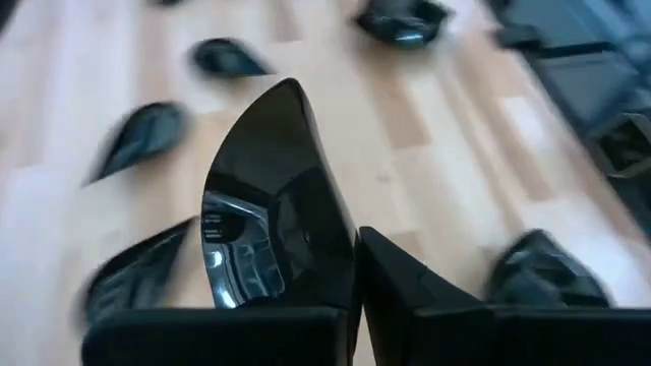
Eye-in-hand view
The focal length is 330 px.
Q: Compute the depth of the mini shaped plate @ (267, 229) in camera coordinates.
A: around 0.115 m
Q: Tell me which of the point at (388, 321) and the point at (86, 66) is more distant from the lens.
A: the point at (86, 66)
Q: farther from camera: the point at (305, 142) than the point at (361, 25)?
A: no
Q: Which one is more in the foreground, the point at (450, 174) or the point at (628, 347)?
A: the point at (628, 347)
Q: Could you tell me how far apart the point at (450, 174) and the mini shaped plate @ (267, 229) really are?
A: around 0.214 m
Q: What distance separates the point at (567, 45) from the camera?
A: around 0.376 m
